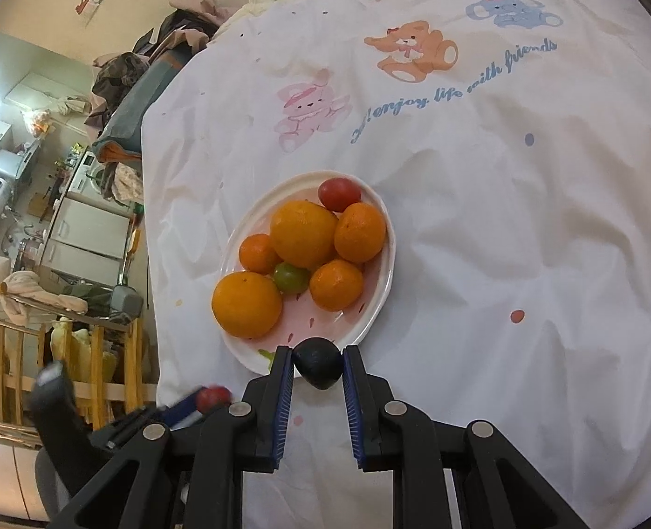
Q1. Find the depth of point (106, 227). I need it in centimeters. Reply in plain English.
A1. The z-distance from the camera to point (106, 227) is 207.6 centimeters.

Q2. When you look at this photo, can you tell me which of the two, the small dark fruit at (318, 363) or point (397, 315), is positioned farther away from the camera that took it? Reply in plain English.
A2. Between the small dark fruit at (318, 363) and point (397, 315), the more distant from the lens is point (397, 315).

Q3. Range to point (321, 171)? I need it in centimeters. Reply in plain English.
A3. The distance from the camera to point (321, 171) is 27.0 centimeters.

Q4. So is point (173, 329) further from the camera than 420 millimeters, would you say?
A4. no

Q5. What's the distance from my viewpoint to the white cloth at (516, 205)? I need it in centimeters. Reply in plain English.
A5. The camera sees the white cloth at (516, 205) at a depth of 17.1 centimeters.

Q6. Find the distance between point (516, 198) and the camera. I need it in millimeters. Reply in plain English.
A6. Along the camera's viewing axis, point (516, 198) is 172 millimeters out.

